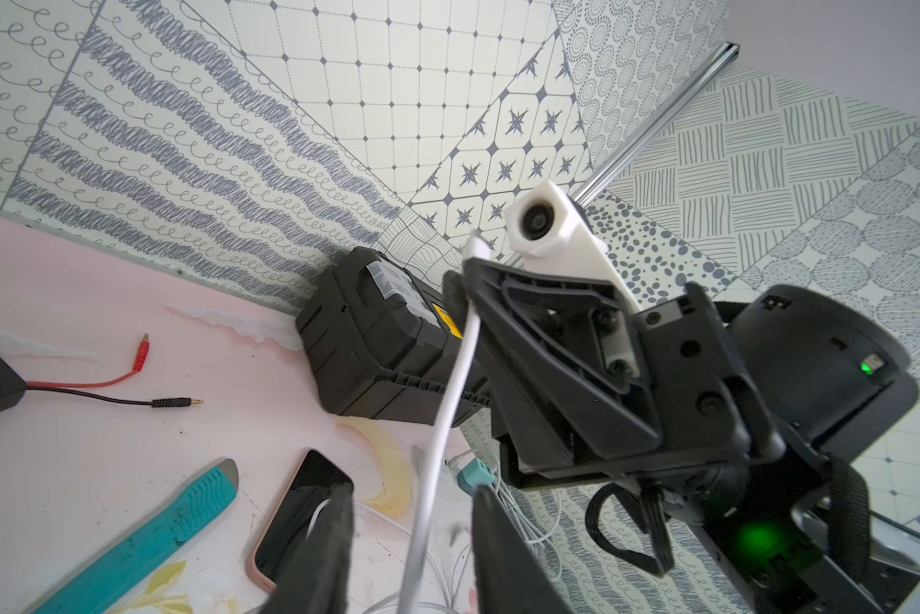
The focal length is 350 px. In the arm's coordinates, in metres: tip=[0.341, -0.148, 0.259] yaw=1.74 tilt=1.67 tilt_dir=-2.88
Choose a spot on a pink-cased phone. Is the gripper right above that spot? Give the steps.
Pink-cased phone: pixel (298, 506)
Spot straight below the gripper: (413, 505)
Gap right in the picture ~ 0.057 m (measured in the arm's xy plane; from this camera angle, the point appears left of the landing spot)
Gap up in the picture ~ 0.201 m
Picture right, in the arm's axes = (cos(yaw), sin(yaw)) = (cos(1.74), sin(1.74)) = (-0.168, 0.986)
Picture up, in the arm's axes = (-sin(yaw), cos(yaw)) = (-0.986, -0.168)
Move = gap right * picture right + gap up * picture up = 0.057 * (-0.168, 0.986) + 0.201 * (-0.986, -0.168) = (-0.208, 0.022) m
New position = tip + move = (0.341, -0.148) + (-0.208, 0.022) = (0.133, -0.126) m
Length of the move = sqrt((-0.208)**2 + 0.022**2) = 0.209 m
Lined up (within 0.02 m)? 0.209 >= 0.02, so no
